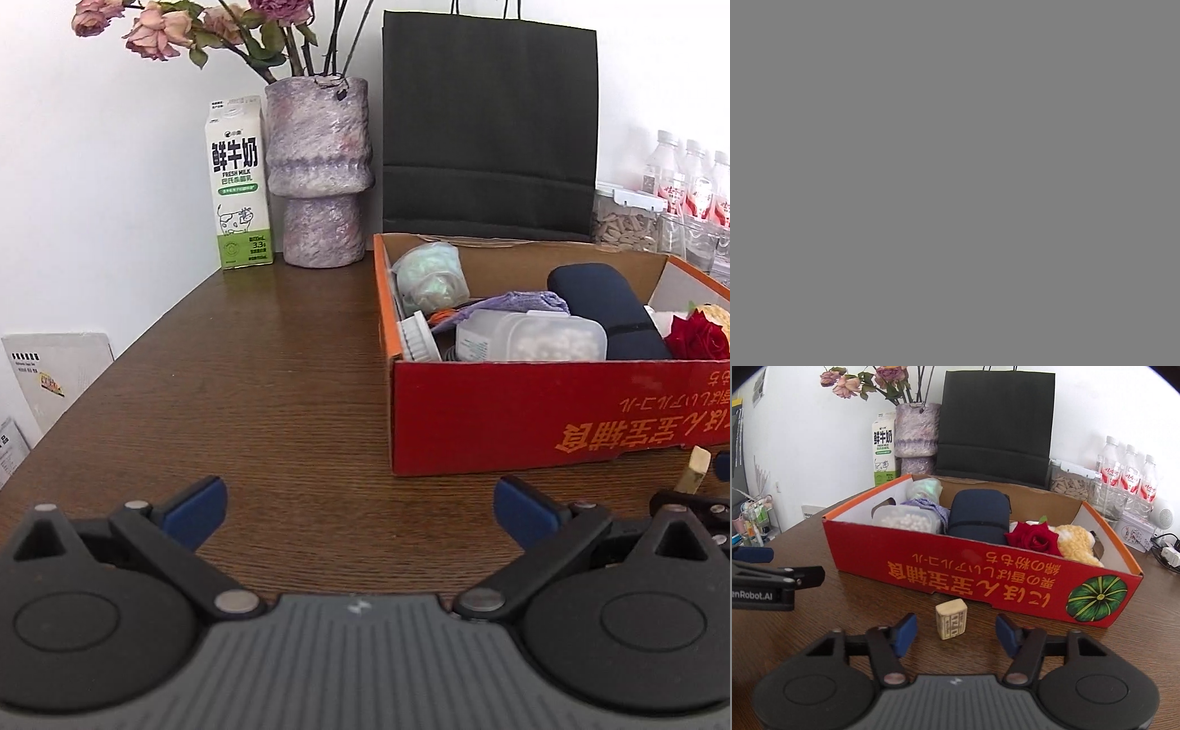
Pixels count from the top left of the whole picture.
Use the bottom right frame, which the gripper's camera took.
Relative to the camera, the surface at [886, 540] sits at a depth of 17.9 centimeters.
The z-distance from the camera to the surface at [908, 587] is 21.1 centimeters.
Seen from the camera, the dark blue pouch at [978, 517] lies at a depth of 22.5 centimeters.
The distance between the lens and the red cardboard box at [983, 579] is 17.6 centimeters.
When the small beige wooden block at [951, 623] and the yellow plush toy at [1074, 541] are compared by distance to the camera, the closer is the small beige wooden block.
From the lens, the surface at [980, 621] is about 18.3 centimeters away.
